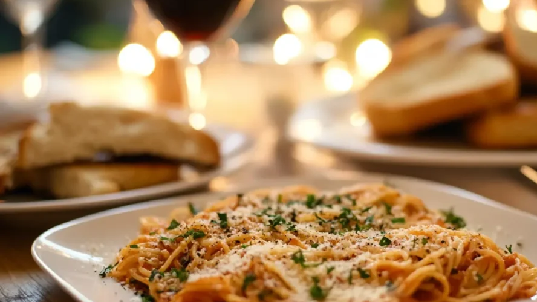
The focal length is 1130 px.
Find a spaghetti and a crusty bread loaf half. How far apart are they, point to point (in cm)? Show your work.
Spaghetti: pixel (320, 270), depth ≈ 54.6 cm
Crusty bread loaf half: pixel (111, 136), depth ≈ 73.5 cm
Difference in the image plane ≈ 15.2 cm
Depth difference = 73.5 − 54.6 = 18.9 cm
Straight-line distance = √(difference in the image plane² + depth difference²) = √(15.2² + 18.9²) = 24.3 cm
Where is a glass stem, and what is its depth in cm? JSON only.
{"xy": [32, 63], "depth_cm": 104.3}
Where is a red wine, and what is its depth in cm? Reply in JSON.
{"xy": [195, 3], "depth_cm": 80.8}
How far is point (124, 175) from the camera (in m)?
0.718
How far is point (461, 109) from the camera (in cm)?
83.2
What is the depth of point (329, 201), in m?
0.645
